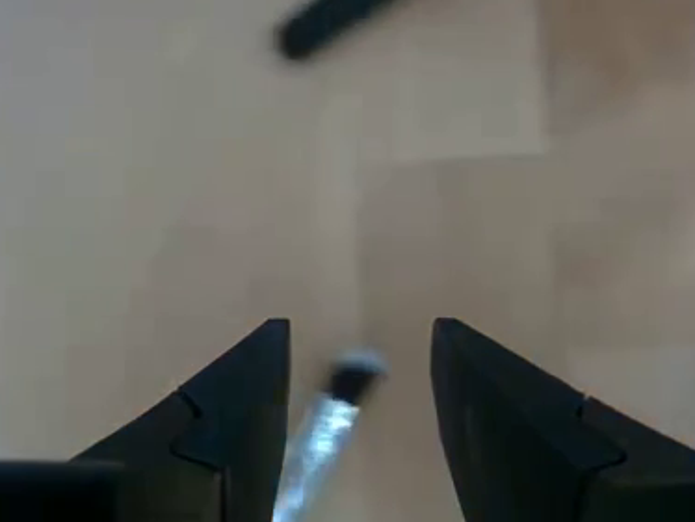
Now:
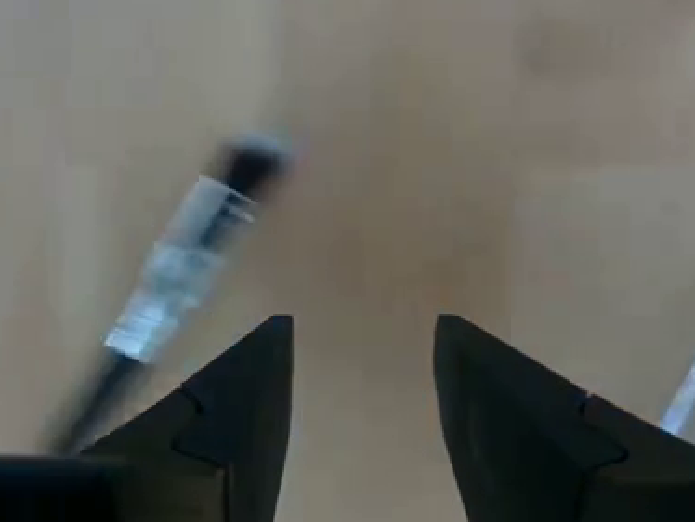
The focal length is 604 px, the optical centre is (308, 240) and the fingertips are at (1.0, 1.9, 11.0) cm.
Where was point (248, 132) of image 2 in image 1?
[345, 352]
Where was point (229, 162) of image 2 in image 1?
[337, 376]
